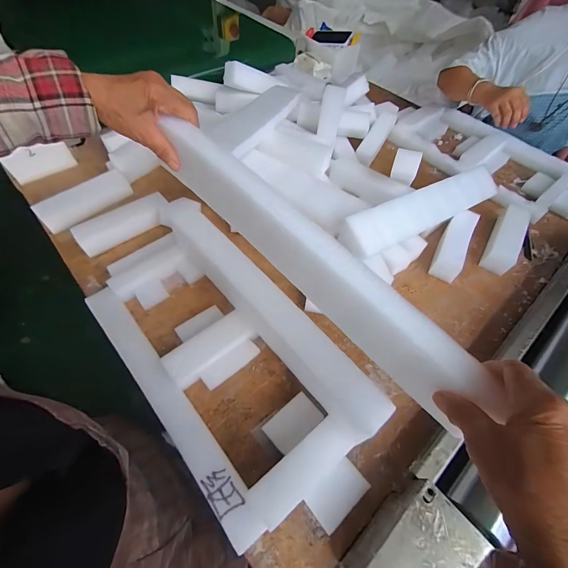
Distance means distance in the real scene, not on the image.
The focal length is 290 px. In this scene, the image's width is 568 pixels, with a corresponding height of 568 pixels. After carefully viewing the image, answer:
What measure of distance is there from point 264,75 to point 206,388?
81.0 cm

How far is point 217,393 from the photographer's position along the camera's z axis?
19.28 inches

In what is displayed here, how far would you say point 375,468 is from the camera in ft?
1.466

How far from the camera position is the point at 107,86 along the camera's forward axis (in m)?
0.303

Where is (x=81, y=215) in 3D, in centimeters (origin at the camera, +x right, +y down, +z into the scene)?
(-47.2, -16.1, 68.4)

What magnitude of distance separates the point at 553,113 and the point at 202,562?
1.371 m

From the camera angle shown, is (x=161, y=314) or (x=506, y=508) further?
(x=161, y=314)

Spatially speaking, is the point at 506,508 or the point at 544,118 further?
the point at 544,118

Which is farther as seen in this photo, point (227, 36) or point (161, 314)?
point (227, 36)

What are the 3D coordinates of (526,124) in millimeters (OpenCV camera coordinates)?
(747, -493, 902)

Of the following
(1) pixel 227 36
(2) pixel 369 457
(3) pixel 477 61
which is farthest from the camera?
(1) pixel 227 36

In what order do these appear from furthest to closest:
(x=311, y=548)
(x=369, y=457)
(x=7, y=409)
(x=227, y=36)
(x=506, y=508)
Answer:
(x=227, y=36) → (x=369, y=457) → (x=311, y=548) → (x=7, y=409) → (x=506, y=508)

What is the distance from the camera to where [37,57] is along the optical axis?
0.278 meters

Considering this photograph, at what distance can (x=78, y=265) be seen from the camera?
609 millimetres

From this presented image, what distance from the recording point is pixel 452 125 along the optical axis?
3.143 feet

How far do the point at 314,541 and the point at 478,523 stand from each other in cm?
20.5

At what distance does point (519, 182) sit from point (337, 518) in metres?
0.960

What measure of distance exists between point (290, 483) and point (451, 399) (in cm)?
27.1

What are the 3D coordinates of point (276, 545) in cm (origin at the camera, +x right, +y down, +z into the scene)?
(-1.0, 35.0, 39.3)

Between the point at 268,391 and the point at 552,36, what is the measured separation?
3.807 feet

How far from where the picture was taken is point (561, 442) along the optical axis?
0.167m

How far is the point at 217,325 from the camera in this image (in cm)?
50.5

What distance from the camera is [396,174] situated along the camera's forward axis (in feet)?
2.157
